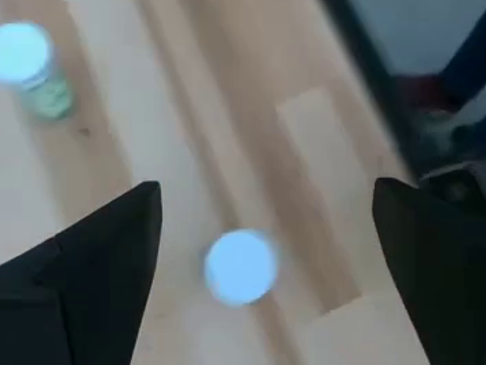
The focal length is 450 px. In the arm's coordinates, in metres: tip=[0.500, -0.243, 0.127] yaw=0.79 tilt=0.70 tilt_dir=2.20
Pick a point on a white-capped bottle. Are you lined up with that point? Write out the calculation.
White-capped bottle: at (241, 266)
Spot straight below the gripper: (230, 227)
Gap right in the image: about 0.004 m
Gap up in the image: about -0.014 m
Image right, in the arm's axes = (cos(yaw), sin(yaw)) = (cos(0.79), sin(0.79)) = (0.704, 0.710)
Image up, in the arm's axes = (-sin(yaw), cos(yaw)) = (-0.710, 0.704)
Move = gap right * image right + gap up * image up = 0.004 * (0.704, 0.710) + (-0.014) * (-0.710, 0.704) = (0.013, -0.007) m
Goal = tip + move = (0.500, -0.243) + (0.013, -0.007) = (0.513, -0.250) m
Length of the move = sqrt(0.013^2 + (-0.007)^2) = 0.015 m
Lined up (within 0.02 m)? 0.015 < 0.02, so yes
